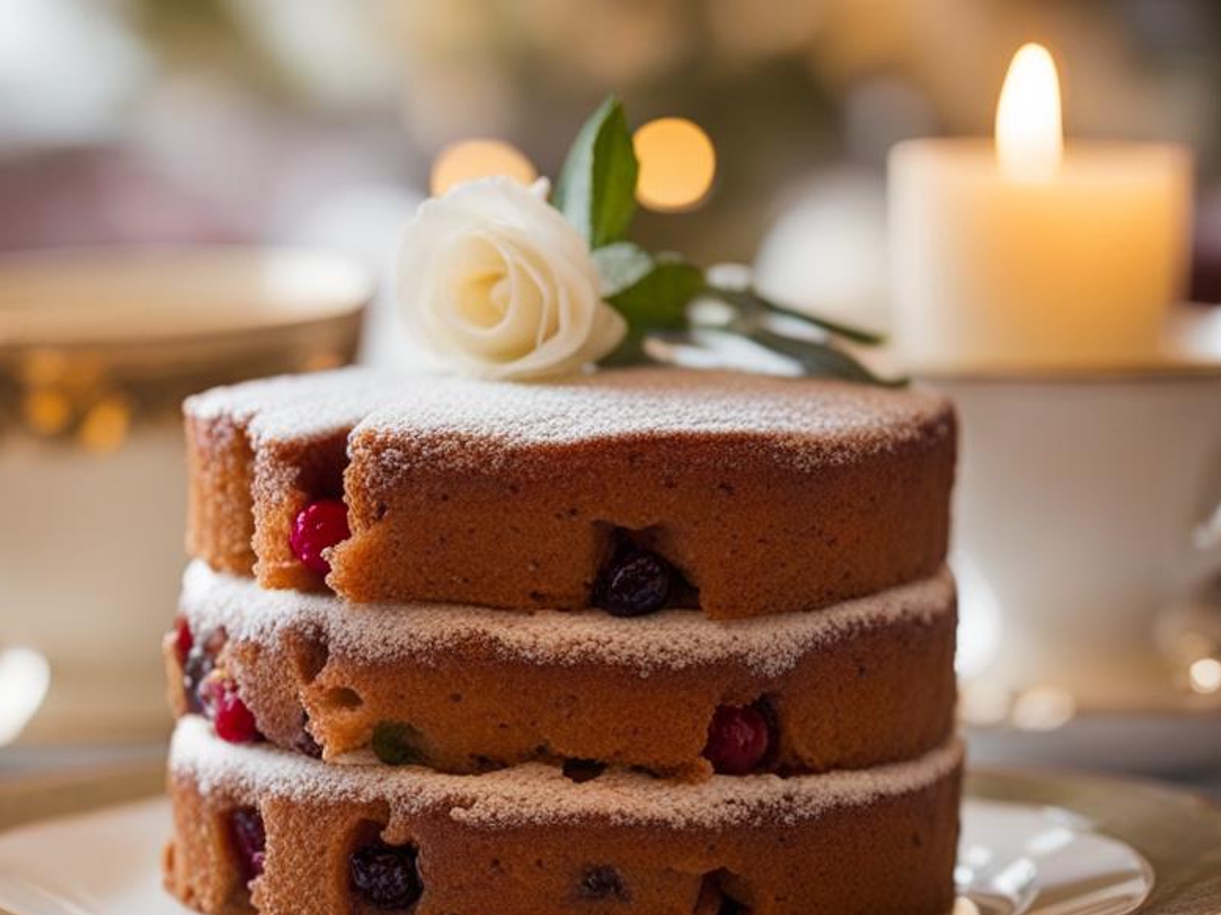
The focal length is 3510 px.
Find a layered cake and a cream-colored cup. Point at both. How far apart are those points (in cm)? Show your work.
Layered cake: pixel (565, 664), depth ~ 49.1 cm
Cream-colored cup: pixel (41, 421), depth ~ 66.2 cm
Difference in the image plane ~ 10.2 cm
Depth difference = 66.2 - 49.1 = 17.1 cm
Straight-line distance = sqrt(difference in the image plane**2 + depth difference**2) = sqrt(10.2**2 + 17.1**2) = 19.9 cm
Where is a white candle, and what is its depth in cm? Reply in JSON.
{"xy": [1036, 242], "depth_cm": 65.2}
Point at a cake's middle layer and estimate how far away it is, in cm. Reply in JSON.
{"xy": [579, 677], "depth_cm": 49.1}
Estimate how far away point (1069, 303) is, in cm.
65.4
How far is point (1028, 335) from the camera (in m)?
0.656
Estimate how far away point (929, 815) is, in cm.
51.9
